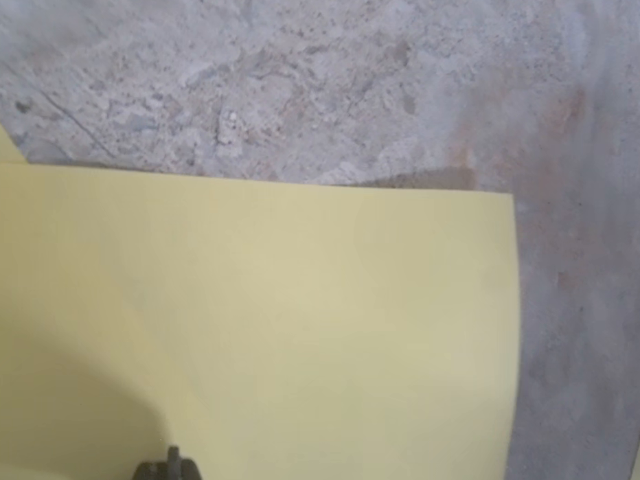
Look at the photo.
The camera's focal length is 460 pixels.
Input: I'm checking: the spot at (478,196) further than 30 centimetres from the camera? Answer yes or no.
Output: no
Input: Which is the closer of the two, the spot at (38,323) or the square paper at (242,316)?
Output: the spot at (38,323)
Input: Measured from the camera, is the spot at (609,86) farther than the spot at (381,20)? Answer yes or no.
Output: yes
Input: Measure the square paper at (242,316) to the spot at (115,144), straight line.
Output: approx. 4.4 centimetres
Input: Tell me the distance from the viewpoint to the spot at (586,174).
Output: approx. 20.8 centimetres
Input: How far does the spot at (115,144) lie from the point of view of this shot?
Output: approx. 7.6 centimetres
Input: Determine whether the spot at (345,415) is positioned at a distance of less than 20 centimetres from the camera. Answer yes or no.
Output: yes
